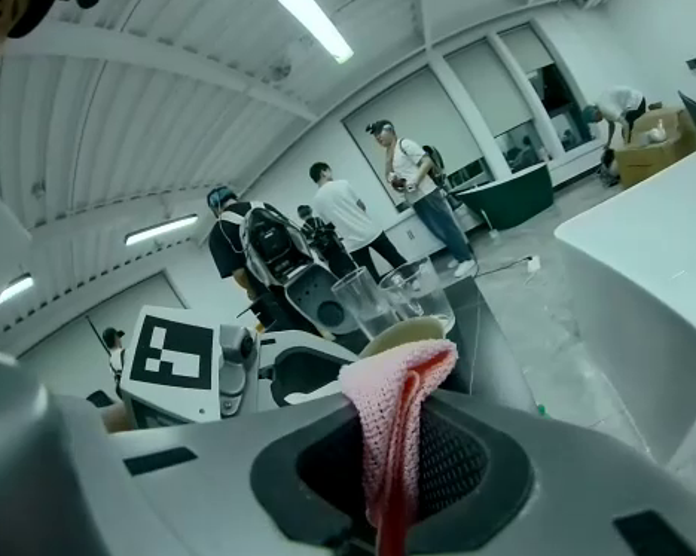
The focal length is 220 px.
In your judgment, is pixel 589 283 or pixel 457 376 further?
pixel 589 283

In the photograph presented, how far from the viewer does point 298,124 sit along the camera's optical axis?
3.10m

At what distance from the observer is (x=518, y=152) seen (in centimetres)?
244.6

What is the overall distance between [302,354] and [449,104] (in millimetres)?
3832

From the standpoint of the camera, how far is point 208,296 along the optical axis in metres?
4.42

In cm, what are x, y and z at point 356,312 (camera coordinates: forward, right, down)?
(30.2, 1.0, 4.7)

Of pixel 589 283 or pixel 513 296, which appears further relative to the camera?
pixel 513 296

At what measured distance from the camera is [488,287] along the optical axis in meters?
1.60

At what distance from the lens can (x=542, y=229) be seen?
1.75m

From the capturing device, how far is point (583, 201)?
1.58 m

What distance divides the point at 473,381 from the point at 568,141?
14.064 feet

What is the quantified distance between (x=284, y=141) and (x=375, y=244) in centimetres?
247.4

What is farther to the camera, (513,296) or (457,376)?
(513,296)

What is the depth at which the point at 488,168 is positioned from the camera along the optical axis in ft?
8.99

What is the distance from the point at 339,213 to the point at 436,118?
229.1cm

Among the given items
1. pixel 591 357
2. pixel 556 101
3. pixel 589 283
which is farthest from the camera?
pixel 556 101

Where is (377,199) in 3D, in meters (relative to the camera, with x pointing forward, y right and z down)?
(3.406, 0.430, -1.234)

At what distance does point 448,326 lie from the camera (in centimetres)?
27.7

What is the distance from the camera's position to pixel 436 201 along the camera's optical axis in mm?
2004

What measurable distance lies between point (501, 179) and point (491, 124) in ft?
2.82

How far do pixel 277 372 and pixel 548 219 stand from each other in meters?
2.89

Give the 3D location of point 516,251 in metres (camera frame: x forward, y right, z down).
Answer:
(1.737, 1.586, -0.251)

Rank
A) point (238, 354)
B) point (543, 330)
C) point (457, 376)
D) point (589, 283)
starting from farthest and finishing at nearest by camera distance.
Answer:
point (543, 330), point (589, 283), point (457, 376), point (238, 354)
